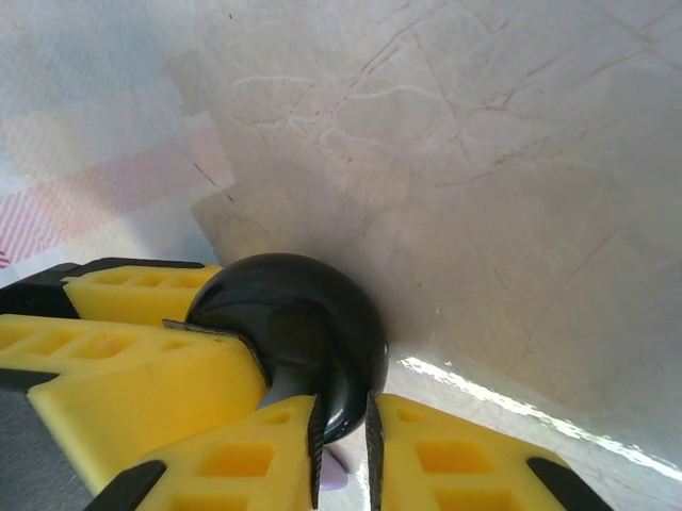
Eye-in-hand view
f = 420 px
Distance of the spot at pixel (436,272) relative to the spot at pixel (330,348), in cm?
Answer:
~2.7cm.
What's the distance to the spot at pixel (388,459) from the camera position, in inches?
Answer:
~2.5in.
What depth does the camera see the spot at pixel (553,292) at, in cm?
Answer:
~6.8cm.
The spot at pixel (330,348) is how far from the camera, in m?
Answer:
~0.089m.
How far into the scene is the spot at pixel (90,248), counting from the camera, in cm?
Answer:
~24.1cm.
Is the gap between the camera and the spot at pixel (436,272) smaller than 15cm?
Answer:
Yes.
